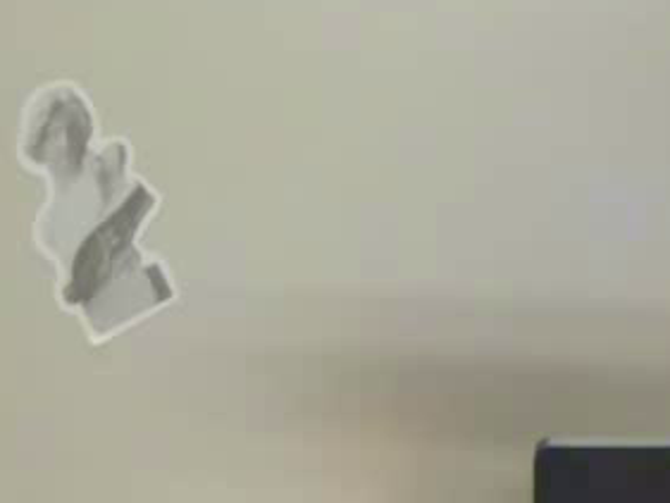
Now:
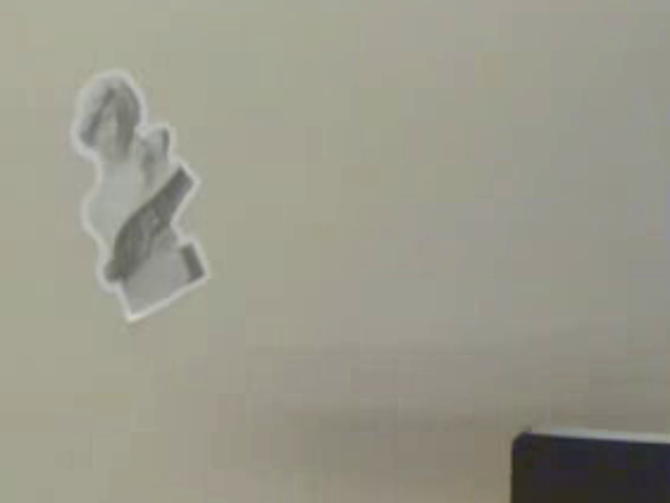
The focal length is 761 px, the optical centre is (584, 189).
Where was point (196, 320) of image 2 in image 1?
[166, 337]
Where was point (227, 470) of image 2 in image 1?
out of view
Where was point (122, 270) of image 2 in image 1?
[82, 292]
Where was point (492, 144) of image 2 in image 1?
[467, 141]
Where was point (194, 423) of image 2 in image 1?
[161, 455]
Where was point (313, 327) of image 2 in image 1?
[276, 355]
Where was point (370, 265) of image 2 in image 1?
[334, 285]
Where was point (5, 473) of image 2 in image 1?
out of view
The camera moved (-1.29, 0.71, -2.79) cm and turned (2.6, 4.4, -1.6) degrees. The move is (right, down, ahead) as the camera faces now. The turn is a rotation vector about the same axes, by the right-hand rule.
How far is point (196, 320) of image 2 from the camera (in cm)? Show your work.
Same point in image 1: (166, 337)
Lens distortion: too large to triangulate
Depth by eye ≈ 16.2 cm
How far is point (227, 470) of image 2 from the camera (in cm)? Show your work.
Same point in image 1: out of view, so can't triangulate
Depth by eye ≈ 16.1 cm
